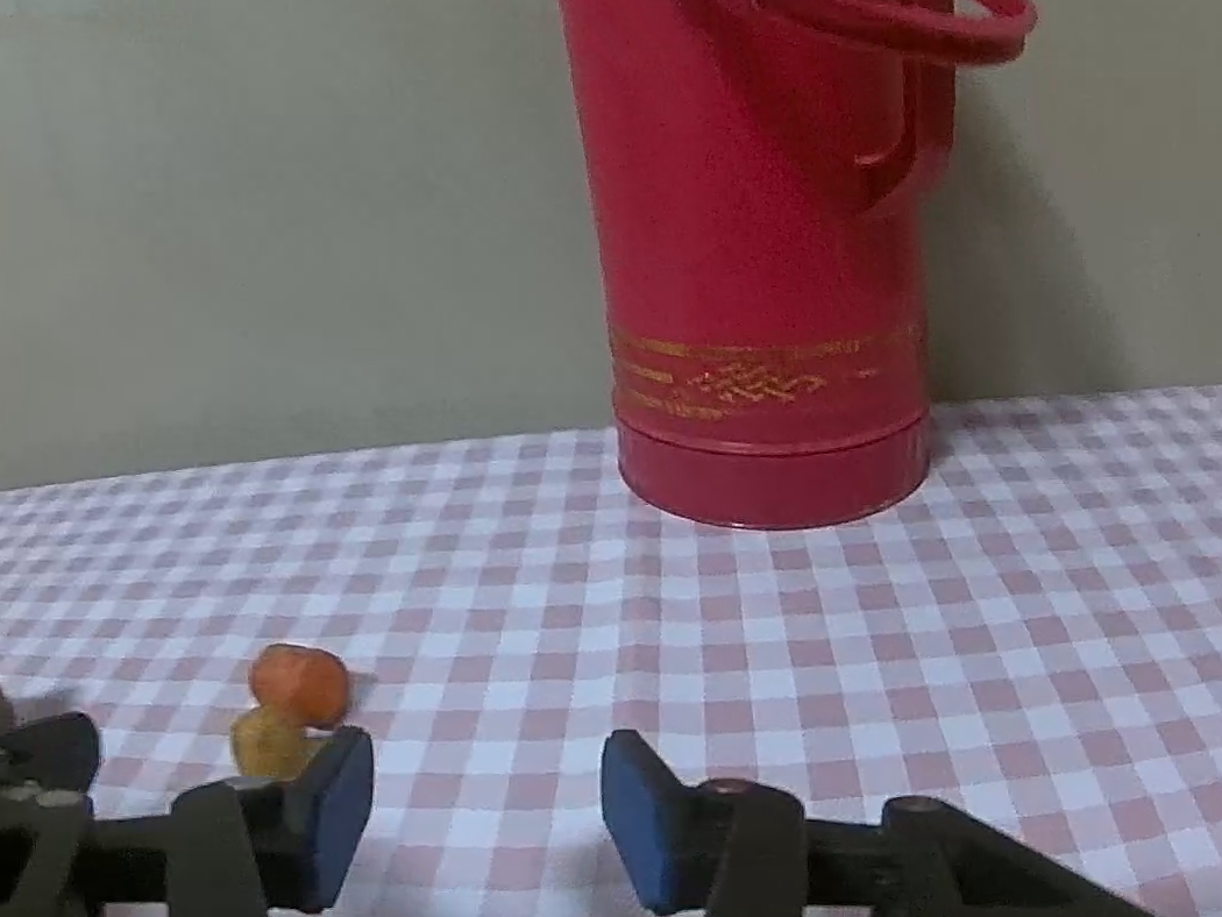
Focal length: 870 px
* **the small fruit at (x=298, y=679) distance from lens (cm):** 28.0
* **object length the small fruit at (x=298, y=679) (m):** 0.036
